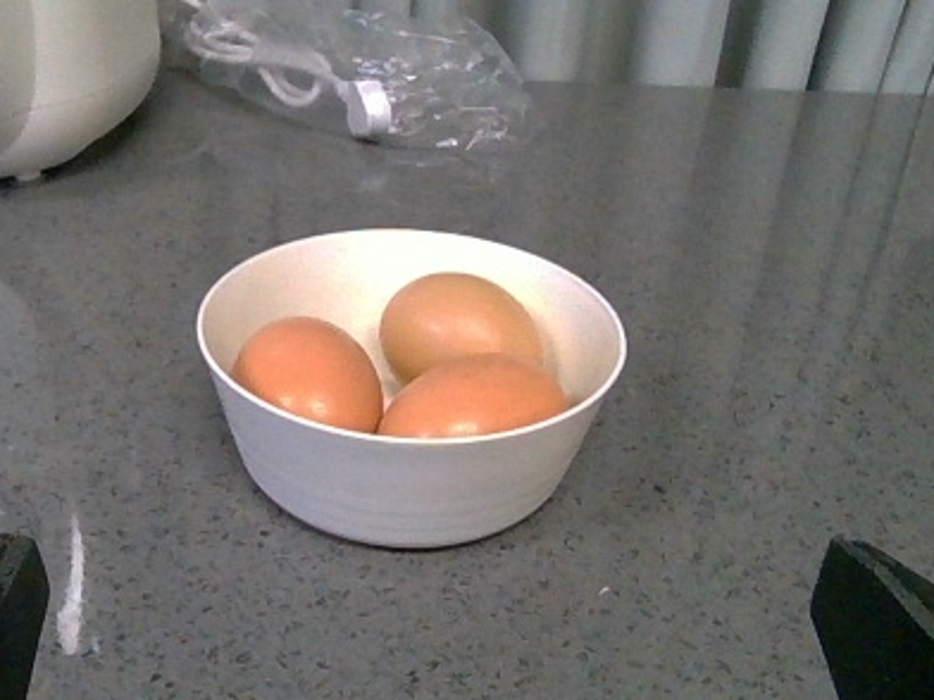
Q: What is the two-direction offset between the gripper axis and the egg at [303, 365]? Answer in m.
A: 0.017 to the left; 0.061 down
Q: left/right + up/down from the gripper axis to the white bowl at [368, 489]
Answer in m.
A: 0.001 to the left; 0.074 down
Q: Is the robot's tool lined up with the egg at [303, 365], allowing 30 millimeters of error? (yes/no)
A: no
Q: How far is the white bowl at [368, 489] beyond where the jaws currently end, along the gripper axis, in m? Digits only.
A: 0.107
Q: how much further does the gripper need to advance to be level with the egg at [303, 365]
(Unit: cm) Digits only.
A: 14.4
